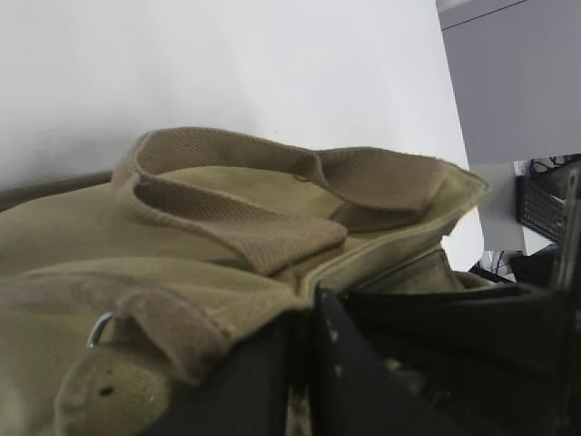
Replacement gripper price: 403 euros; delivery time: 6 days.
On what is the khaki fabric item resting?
On a white surface.

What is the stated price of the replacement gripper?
The stated price of the replacement gripper is 403 euros.

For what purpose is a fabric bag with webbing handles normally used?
It is normally used for carrying personal belongings or shopping.

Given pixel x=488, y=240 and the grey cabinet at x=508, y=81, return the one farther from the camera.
Pixel x=488, y=240

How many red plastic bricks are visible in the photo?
There are no red plastic bricks visible in the photo.

